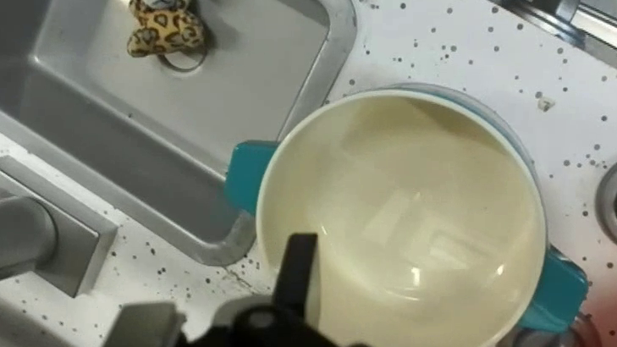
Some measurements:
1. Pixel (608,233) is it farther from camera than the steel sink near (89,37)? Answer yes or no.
No
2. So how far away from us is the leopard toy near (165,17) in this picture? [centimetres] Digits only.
43.5
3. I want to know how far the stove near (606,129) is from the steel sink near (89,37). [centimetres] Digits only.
36.9
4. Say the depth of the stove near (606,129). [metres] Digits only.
0.284
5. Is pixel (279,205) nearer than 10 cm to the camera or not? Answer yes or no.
No
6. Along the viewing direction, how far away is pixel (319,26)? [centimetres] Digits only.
38.3
